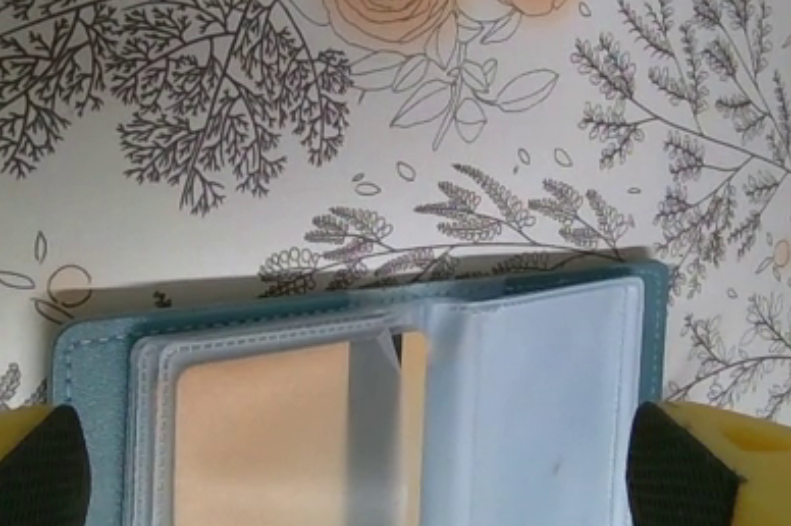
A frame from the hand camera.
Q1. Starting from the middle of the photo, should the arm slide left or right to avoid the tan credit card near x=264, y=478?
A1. Right.

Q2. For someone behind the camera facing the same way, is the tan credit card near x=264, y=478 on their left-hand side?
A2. Yes.

